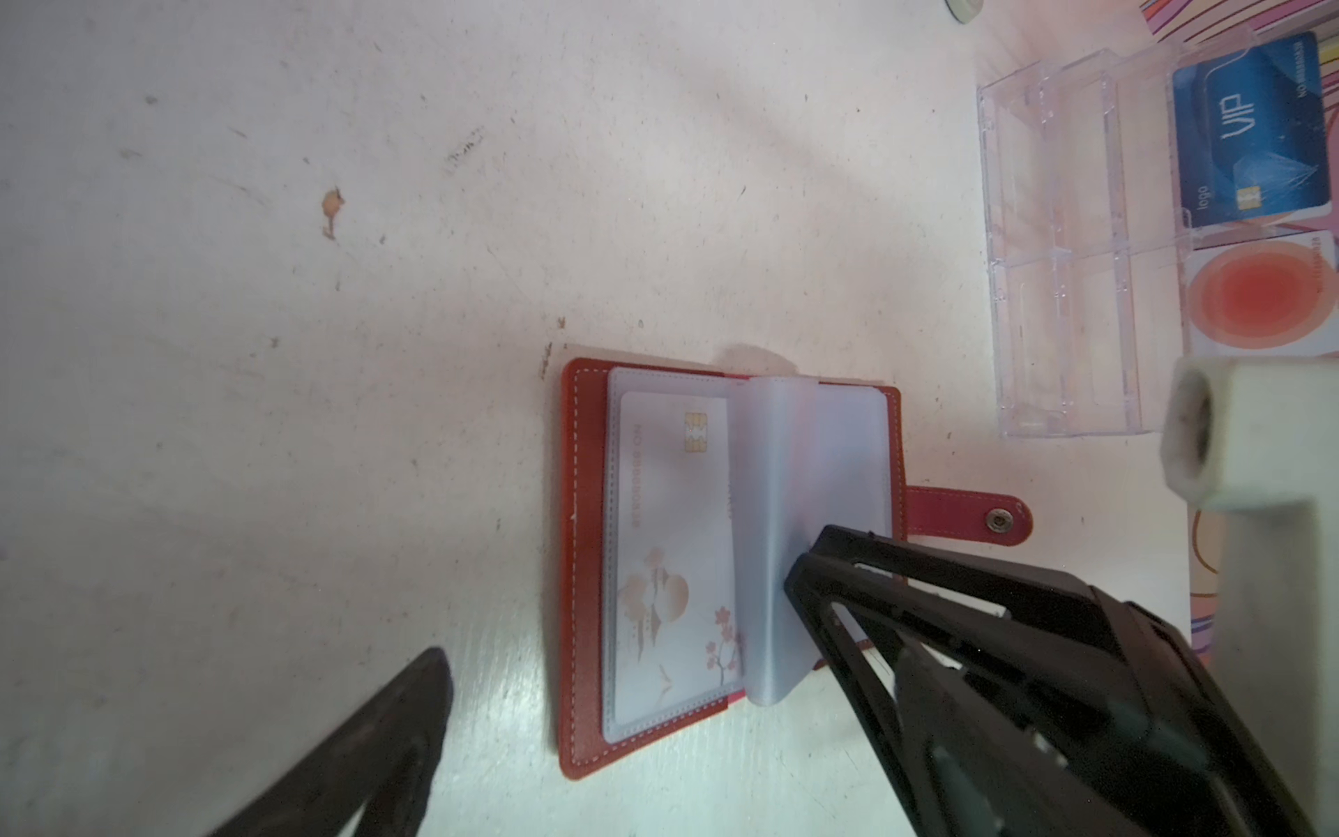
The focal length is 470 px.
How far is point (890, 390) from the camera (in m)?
0.21
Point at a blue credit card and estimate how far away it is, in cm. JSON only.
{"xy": [1224, 85], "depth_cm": 24.8}
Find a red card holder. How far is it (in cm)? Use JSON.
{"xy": [941, 513], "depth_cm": 20.9}
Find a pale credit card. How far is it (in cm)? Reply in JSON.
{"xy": [676, 643], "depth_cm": 13.9}
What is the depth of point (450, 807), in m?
0.11
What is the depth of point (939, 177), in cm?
25.2
